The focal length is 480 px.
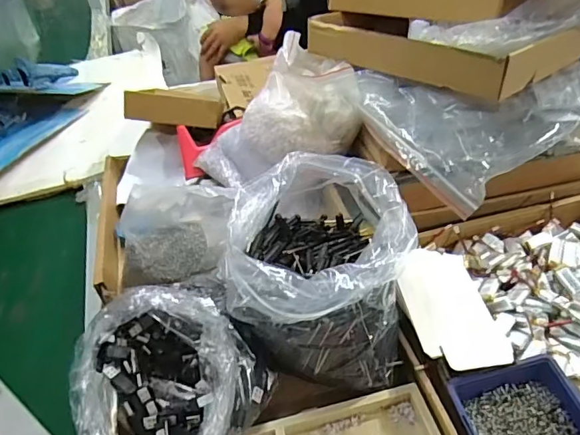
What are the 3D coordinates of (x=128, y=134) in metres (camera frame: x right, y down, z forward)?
(-0.349, -0.179, 1.043)

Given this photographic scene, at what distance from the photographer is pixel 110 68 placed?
127.5cm

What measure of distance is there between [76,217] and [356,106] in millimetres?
549

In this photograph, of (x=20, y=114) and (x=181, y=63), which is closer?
(x=20, y=114)

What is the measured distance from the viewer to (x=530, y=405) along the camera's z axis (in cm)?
50.8

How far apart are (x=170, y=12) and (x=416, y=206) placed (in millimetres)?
1560

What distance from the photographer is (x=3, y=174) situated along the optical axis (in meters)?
0.977

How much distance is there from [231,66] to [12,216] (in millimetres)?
622

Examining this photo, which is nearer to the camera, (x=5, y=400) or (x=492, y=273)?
(x=5, y=400)

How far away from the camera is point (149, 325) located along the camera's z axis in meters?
0.587

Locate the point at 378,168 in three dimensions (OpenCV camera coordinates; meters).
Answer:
(0.101, -0.055, 0.549)

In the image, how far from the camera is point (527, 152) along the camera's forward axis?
0.647m

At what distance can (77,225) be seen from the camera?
87.6 cm

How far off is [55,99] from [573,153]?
1.150 meters

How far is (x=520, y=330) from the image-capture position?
56.7 centimetres

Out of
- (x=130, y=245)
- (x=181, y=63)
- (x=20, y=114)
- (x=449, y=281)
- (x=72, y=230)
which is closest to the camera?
(x=449, y=281)

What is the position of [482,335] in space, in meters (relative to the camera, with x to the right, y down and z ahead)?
(0.220, 0.135, 0.552)

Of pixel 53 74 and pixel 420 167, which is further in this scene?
pixel 53 74

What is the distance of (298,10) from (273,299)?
113.1 centimetres

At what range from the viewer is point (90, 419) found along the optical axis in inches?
19.38

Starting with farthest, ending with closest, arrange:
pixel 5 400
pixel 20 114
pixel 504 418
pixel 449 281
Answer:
1. pixel 20 114
2. pixel 449 281
3. pixel 504 418
4. pixel 5 400

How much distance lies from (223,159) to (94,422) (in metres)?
0.455

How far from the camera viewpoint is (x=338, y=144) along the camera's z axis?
743 mm
